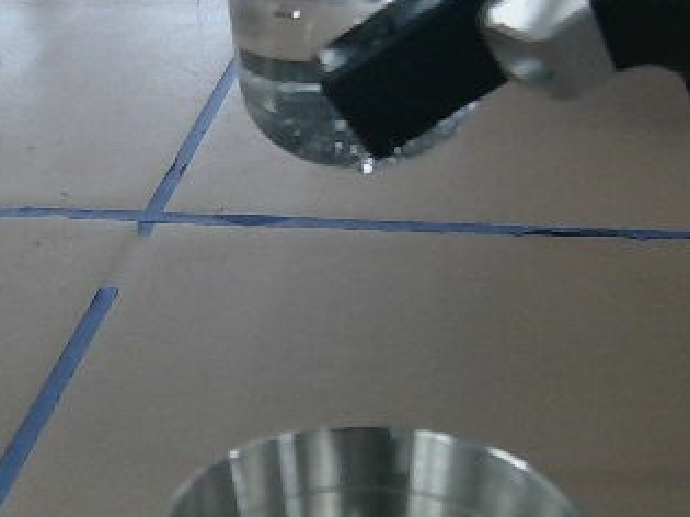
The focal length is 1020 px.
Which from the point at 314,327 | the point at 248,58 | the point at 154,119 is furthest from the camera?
the point at 154,119

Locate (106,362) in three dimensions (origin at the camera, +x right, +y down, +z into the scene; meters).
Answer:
(-0.106, 0.046, 0.446)

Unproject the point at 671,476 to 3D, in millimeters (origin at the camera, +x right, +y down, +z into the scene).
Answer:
(120, 80, 379)

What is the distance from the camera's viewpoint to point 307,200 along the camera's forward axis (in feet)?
1.870

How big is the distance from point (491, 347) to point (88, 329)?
18.5cm

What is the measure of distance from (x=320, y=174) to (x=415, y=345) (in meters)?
0.176

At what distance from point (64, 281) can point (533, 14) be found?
38.6 cm

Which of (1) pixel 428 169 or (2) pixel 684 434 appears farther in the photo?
(1) pixel 428 169

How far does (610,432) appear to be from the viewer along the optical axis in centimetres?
40.1

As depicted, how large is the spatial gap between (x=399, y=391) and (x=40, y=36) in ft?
1.755

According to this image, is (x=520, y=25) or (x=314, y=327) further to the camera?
(x=314, y=327)

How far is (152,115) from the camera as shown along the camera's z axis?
0.678 meters

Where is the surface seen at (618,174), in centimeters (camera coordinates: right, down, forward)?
(15.4, -4.7, 58.8)

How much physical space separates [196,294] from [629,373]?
0.664ft

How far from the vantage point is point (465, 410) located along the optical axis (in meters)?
0.413

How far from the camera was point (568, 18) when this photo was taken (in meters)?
0.158

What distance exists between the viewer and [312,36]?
0.567 ft

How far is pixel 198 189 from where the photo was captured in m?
0.584

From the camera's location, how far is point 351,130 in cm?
17.4

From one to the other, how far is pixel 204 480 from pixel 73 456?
190mm

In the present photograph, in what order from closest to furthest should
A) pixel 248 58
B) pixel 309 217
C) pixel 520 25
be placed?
pixel 520 25, pixel 248 58, pixel 309 217

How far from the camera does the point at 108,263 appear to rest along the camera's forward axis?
1.697 feet

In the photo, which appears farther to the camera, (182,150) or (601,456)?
(182,150)
